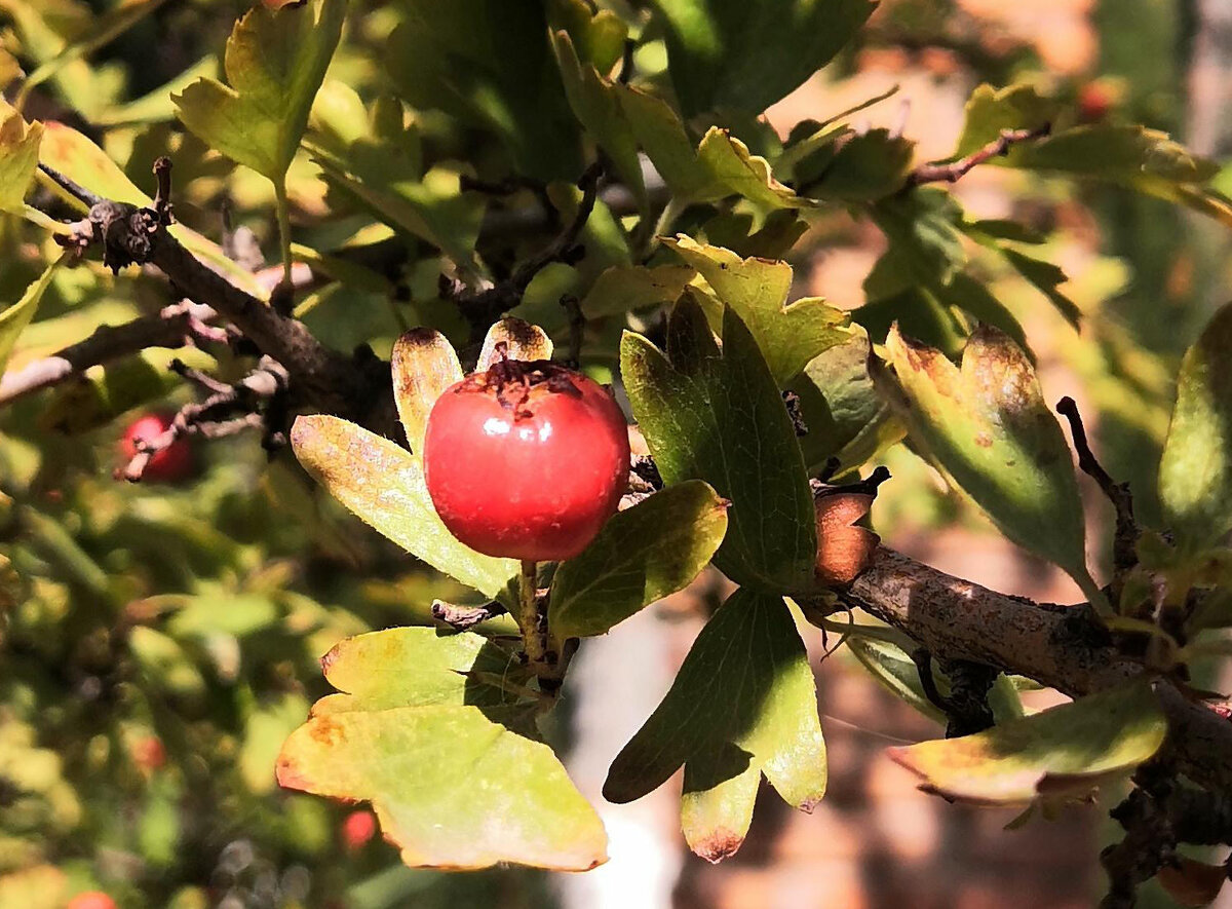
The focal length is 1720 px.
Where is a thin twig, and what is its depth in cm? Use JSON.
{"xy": [973, 158], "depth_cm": 13.6}
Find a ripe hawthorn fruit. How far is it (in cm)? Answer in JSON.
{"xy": [525, 461], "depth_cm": 9.8}
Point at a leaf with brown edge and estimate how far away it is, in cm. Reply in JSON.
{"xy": [450, 786], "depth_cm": 9.9}
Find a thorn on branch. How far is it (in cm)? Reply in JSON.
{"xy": [1109, 490], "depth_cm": 10.4}
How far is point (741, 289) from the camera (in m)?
0.107
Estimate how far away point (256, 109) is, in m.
0.120
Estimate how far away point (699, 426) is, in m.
0.108
